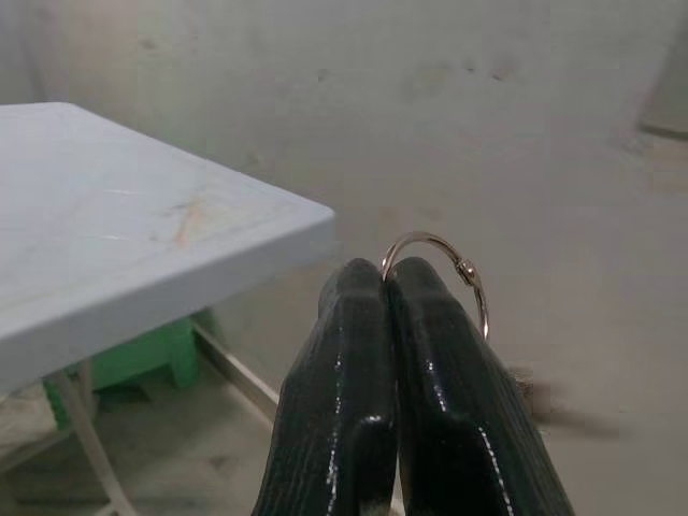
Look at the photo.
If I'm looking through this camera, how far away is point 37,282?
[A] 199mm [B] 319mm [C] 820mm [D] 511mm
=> [B] 319mm
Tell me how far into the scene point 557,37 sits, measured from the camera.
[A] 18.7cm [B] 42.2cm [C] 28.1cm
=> [B] 42.2cm
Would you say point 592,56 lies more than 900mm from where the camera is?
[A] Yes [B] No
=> [B] No
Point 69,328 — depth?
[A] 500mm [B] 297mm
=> [B] 297mm
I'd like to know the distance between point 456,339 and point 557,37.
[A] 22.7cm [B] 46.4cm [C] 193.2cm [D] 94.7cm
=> [B] 46.4cm
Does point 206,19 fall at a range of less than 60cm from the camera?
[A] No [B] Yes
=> [A] No
